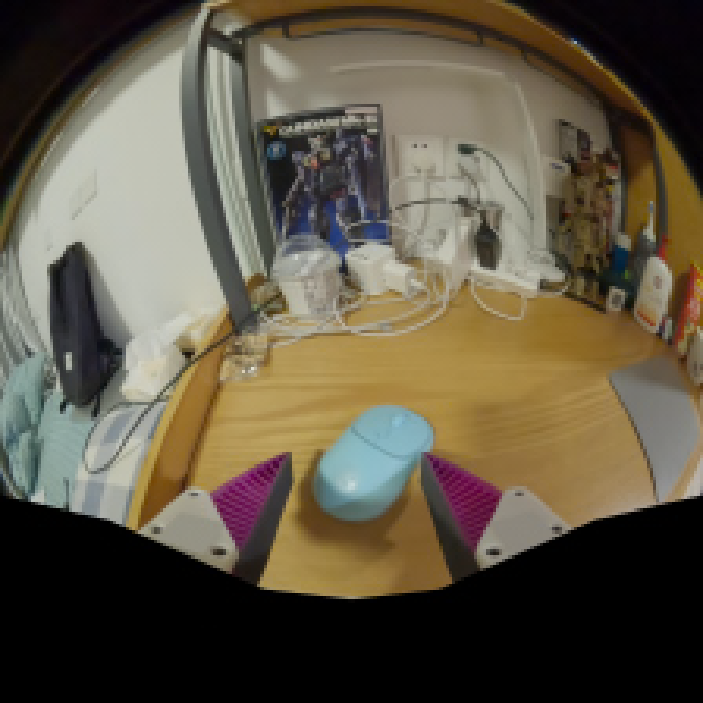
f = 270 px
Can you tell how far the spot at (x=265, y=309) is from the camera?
394 millimetres.

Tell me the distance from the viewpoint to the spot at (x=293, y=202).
383 millimetres.

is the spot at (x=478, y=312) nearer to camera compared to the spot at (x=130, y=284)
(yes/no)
Yes.

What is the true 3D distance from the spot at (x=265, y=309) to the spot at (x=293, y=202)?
176 millimetres.

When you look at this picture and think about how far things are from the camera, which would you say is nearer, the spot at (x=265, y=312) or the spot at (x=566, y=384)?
The spot at (x=566, y=384).

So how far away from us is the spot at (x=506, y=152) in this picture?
358 millimetres.

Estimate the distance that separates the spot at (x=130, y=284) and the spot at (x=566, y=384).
927 millimetres.

